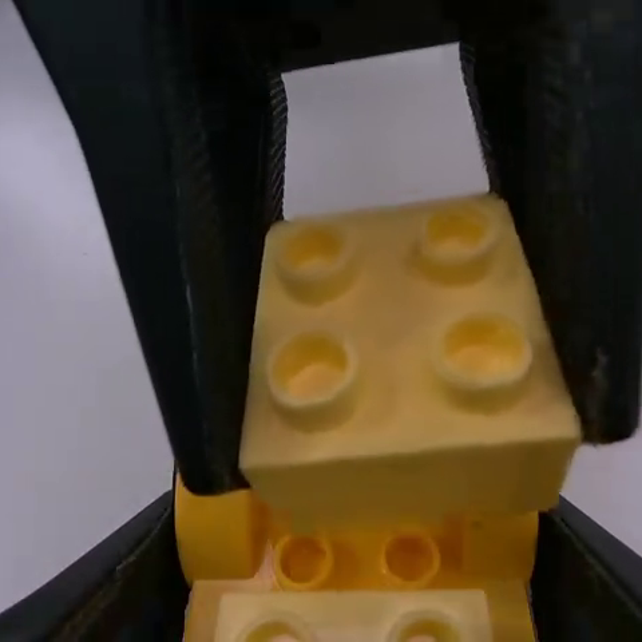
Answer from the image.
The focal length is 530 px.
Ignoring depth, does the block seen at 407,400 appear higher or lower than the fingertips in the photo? The block seen at 407,400 is higher in the photo.
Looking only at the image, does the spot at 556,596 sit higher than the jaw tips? No.
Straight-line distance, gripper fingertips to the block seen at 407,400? 0.048 m, roughly.
